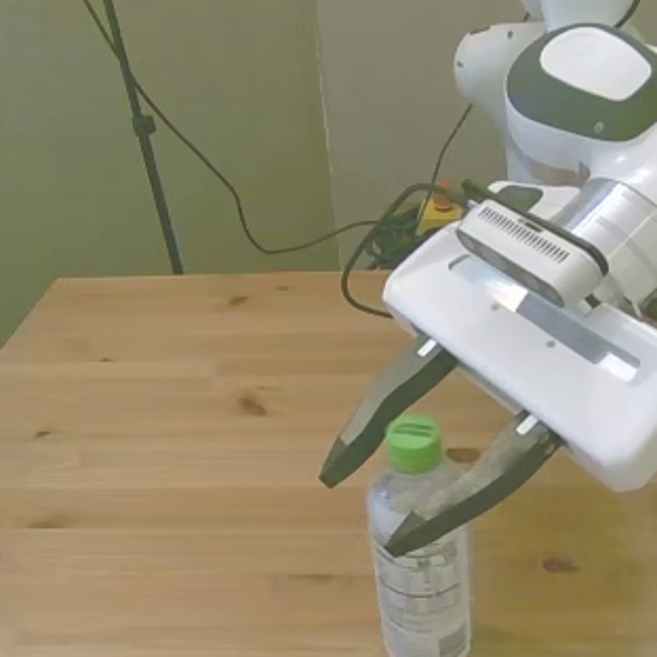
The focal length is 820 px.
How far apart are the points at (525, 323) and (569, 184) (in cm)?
11.7
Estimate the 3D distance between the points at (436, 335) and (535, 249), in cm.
7.6
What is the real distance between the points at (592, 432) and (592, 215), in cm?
12.1
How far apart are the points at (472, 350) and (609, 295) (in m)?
0.079
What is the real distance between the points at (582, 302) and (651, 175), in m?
0.081
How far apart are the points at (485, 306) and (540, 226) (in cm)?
5.4
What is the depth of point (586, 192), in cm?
45.6
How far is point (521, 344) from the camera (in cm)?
44.2
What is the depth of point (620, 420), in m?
0.393
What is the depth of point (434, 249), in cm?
50.5
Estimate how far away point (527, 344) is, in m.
0.440
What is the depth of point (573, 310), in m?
0.442
